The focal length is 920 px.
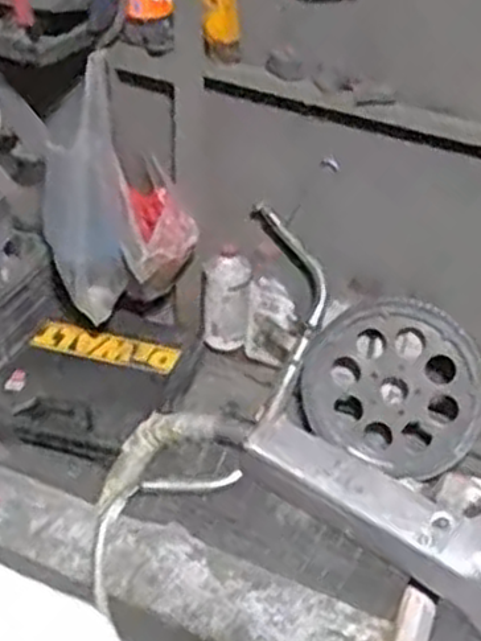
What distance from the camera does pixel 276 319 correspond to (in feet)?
4.894

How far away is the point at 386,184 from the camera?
135.9 cm

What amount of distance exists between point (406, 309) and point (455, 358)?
10.7 cm

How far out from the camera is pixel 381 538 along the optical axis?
0.533 m

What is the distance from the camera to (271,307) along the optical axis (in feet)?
4.957

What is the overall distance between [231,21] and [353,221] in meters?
0.349

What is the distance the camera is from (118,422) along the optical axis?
4.871ft

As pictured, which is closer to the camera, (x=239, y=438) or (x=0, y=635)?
(x=0, y=635)

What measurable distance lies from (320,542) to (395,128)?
616 mm

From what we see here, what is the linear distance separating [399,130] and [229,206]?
318 mm

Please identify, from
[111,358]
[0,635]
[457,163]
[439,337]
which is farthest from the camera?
[111,358]

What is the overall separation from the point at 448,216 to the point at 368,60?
255 millimetres

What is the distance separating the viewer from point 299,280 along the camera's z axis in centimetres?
149.3

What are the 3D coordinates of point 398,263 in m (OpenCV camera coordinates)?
(0.246, -0.088, 1.407)

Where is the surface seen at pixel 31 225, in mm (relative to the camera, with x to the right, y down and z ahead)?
(-354, -164, 1611)

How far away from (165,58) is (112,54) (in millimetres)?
81

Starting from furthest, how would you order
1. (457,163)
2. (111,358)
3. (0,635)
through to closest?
(111,358), (457,163), (0,635)

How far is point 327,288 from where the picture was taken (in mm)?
1475

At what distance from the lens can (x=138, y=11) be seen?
4.292 ft

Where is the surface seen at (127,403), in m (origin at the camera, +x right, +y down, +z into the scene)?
(-0.177, 0.132, 1.505)

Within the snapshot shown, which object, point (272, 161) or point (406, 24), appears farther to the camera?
point (406, 24)

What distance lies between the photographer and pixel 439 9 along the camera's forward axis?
1.644m

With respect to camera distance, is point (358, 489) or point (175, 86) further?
point (175, 86)
